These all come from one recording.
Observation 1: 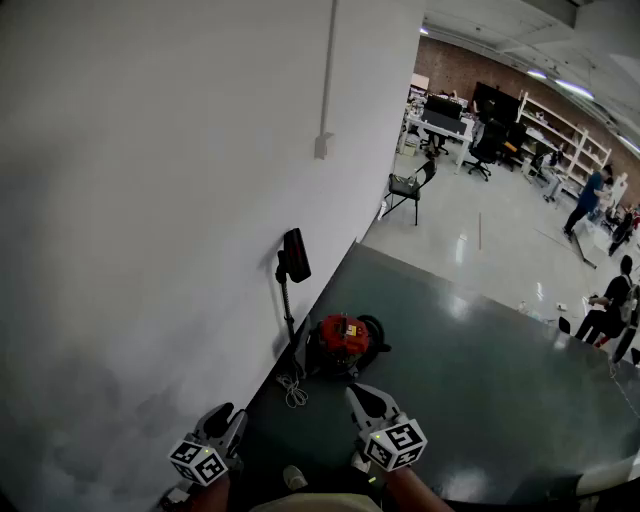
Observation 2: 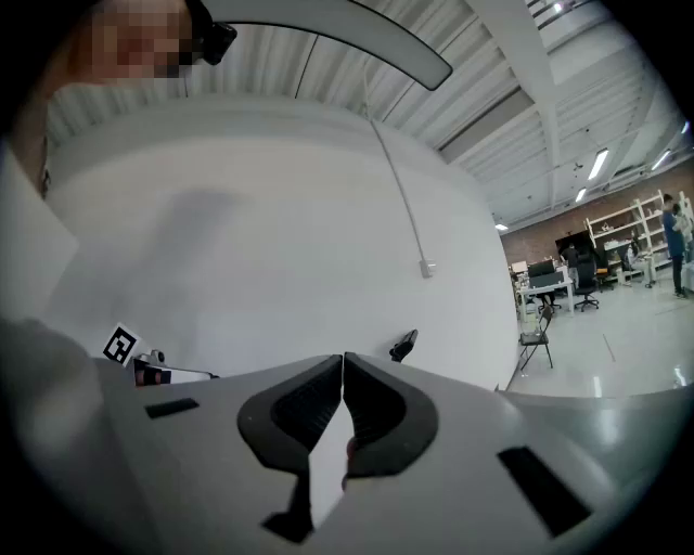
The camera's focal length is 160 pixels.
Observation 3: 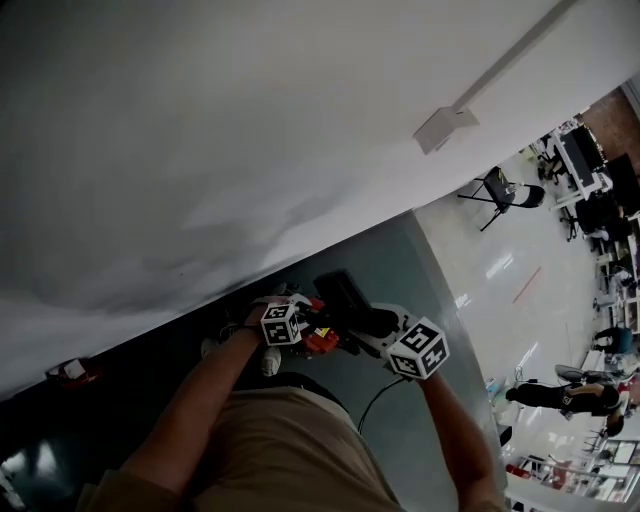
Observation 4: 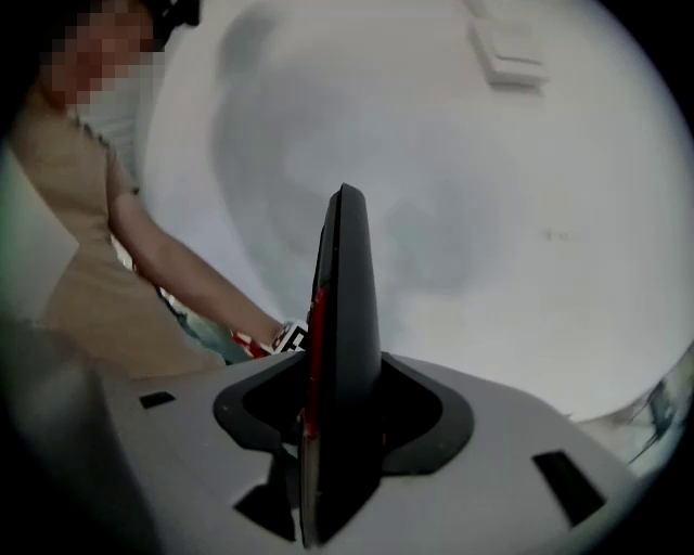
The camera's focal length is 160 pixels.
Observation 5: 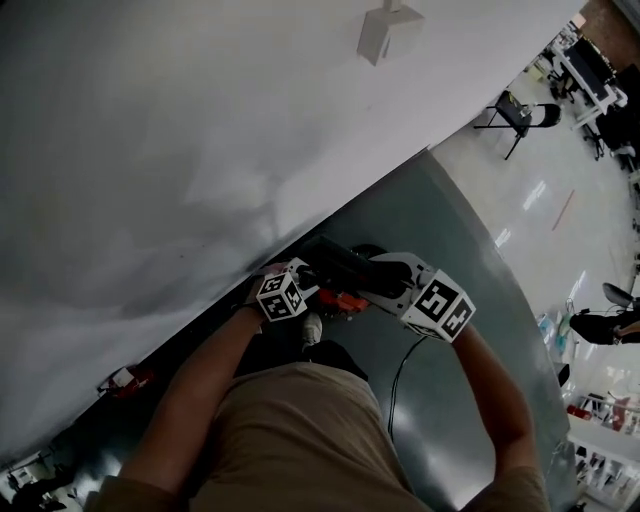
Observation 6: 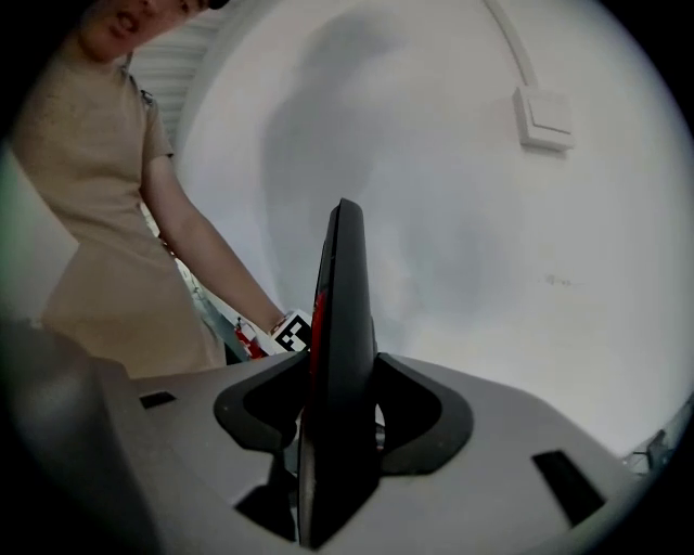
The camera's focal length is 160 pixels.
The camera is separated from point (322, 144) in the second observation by 29.2 inches.
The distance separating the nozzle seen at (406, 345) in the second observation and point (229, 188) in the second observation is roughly 33.0 inches.
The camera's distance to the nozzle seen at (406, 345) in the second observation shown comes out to 18.5 inches.
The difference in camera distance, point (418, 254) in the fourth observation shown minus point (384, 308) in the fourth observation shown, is -4.9 inches.
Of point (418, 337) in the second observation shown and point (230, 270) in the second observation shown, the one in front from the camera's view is point (230, 270) in the second observation shown.
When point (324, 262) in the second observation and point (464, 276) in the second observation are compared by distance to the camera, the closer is point (324, 262) in the second observation.
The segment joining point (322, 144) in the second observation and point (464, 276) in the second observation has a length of 49.4 inches.
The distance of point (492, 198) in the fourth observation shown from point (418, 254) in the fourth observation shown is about 6.4 inches.
